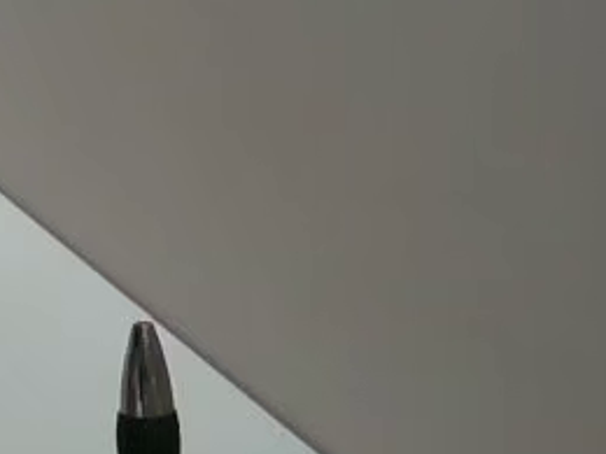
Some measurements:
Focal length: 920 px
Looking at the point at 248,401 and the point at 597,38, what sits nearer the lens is the point at 597,38.
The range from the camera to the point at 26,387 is 407 millimeters.
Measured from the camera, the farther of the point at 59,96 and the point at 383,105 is the point at 59,96.
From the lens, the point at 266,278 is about 421 millimeters away.
